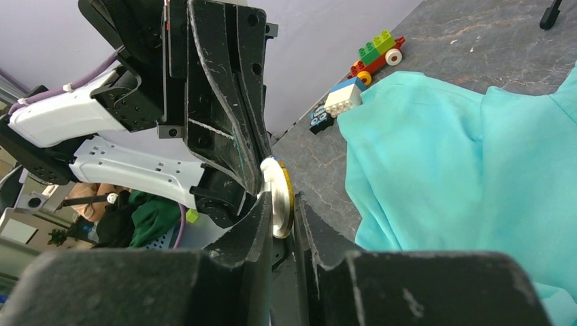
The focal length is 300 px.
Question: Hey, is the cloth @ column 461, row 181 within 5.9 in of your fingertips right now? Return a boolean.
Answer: False

